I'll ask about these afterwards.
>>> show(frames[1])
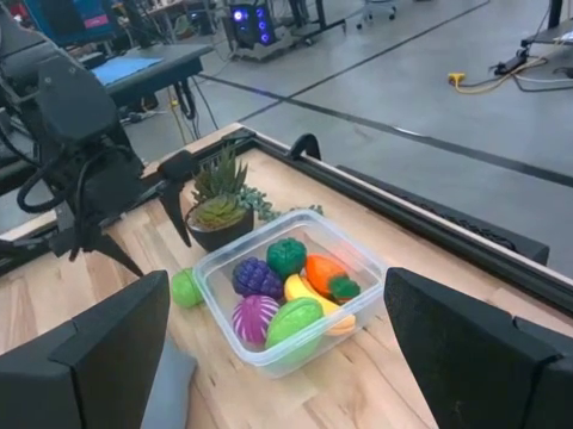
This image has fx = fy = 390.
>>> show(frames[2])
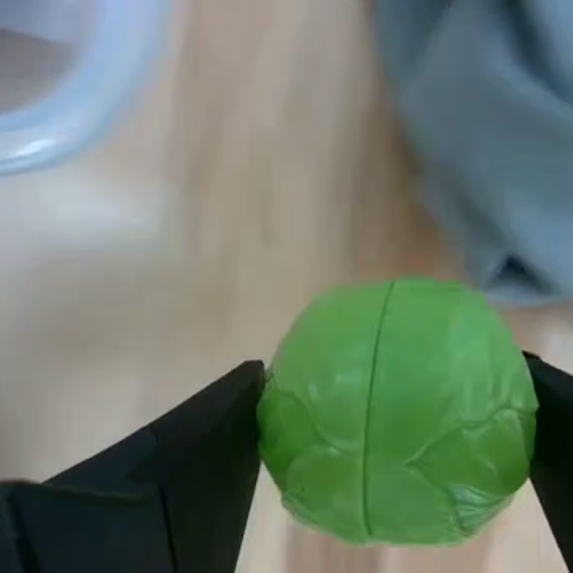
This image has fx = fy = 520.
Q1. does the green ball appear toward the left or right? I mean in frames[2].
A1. Right

